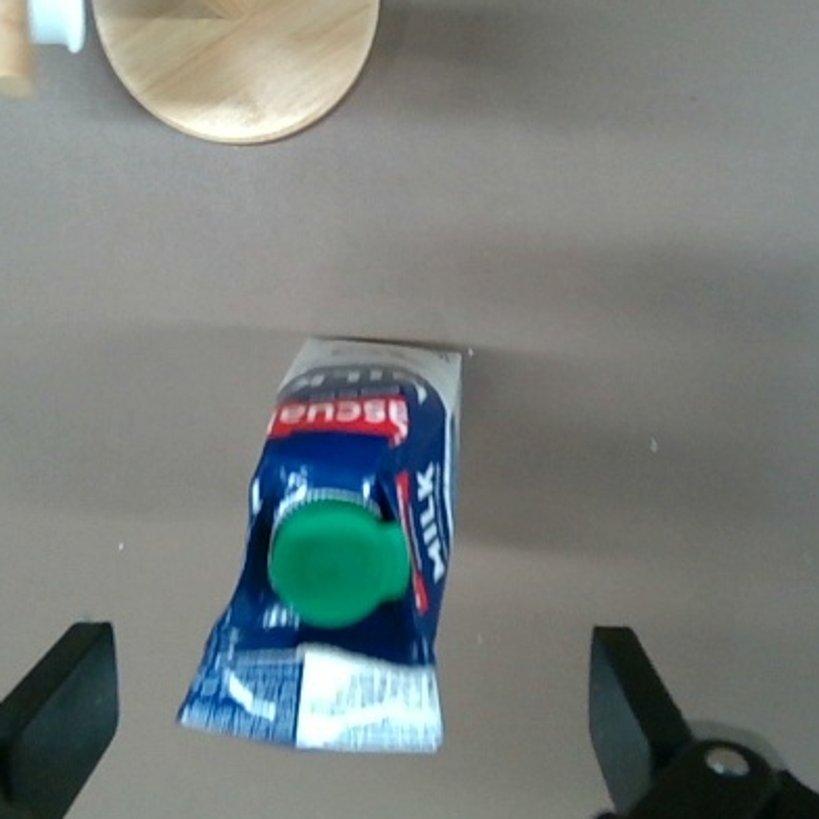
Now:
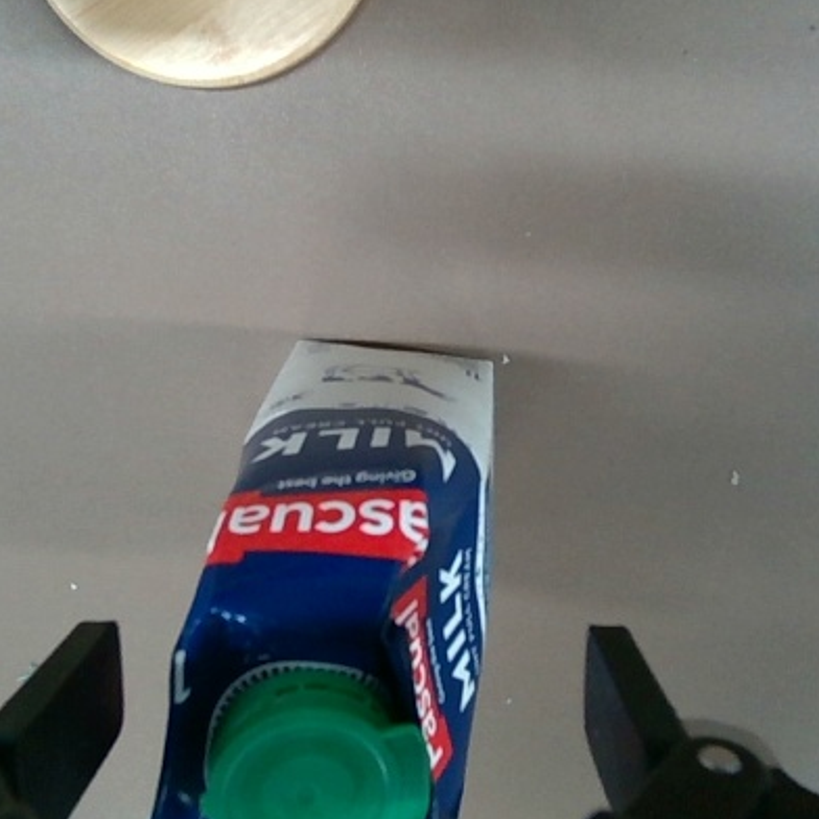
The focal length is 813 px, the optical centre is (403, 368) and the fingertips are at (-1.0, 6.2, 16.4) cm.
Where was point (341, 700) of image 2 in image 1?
[353, 511]
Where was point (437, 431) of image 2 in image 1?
[416, 377]
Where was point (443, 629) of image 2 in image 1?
[420, 517]
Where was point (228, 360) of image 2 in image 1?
[252, 355]
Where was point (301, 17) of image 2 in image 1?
[313, 91]
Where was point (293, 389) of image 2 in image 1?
[310, 361]
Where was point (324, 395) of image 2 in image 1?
[334, 359]
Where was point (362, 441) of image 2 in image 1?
[363, 377]
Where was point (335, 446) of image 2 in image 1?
[345, 380]
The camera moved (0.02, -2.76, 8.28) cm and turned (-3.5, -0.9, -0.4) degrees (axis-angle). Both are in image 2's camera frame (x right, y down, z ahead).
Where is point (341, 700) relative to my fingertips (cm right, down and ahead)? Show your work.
In image 1: (353, 511)
Lens distortion: small
Corrected for the turn = (353, 511) rotated by (3.5, 0.9, 0.4) degrees = (365, 460)
Disparity in y = 460 - 700 = -240 px
Pixels from centre = 460 - 368 = 92 px
Depth = (focal length × move down - pixels from centre × move ahead) / disparity = (813 × (-2.76) - 92 × 8.28) / (-240) = (-2243.88 - 761.76) / (-240) = -3005.64 / (-240) = 12.5 cm
Right of the camera = (x - centre x) × depth / focal length = (341 - 403) × 12.5 / 813 = -1.0 cm
Down from the camera = (y - centre y) × depth / focal length = (700 - 368) × 12.5 / 813 = 5.1 cm
From the fingertips = (right, down, depth) - fingertips = (-1.0, 5.1, 12.5) - (-1.0, 6.2, 16.4) = (0.0, -1.1, -3.9) cm
If I closed now, would that point be between the fingertips? maybe
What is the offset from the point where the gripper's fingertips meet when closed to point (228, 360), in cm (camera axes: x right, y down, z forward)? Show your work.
In image 1: (252, 355)
Lens distortion: small
Corrected for the turn = (252, 355) rotated by (3.5, 0.9, 0.4) degrees = (265, 304)
Disparity in y = 304 - 360 = -56 px
Pixels from centre = 304 - 368 = -64 px
Depth = (focal length × move down - pixels from centre × move ahead) / disparity = (813 × (-2.76) - (-64) × 8.28) / (-56) = (-2243.88 - (-529.92)) / (-56) = -1713.96 / (-56) = 30.6 cm
Right of the camera = (x - centre x) × depth / focal length = (228 - 403) × 30.6 / 813 = -6.6 cm
Down from the camera = (y - centre y) × depth / focal length = (360 - 368) × 30.6 / 813 = -0.3 cm
From the fingertips = (right, down, depth) - fingertips = (-6.6, -0.3, 30.6) - (-1.0, 6.2, 16.4) = (-5.6, -6.5, 14.2) cm
If I closed now, would that point be between the fingertips? no
